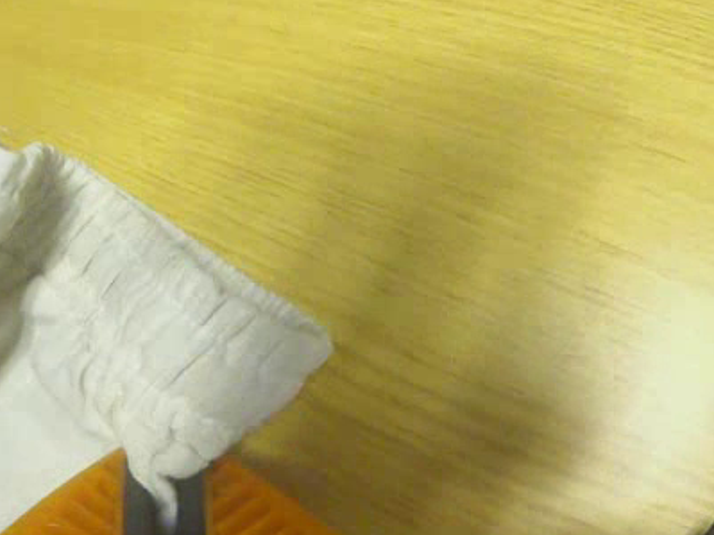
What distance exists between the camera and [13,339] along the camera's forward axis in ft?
0.459

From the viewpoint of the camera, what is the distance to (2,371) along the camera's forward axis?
14.2cm

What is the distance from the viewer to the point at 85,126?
219 mm

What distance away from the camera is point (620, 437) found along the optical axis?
141mm

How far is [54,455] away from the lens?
0.472ft

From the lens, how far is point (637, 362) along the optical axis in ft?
0.481
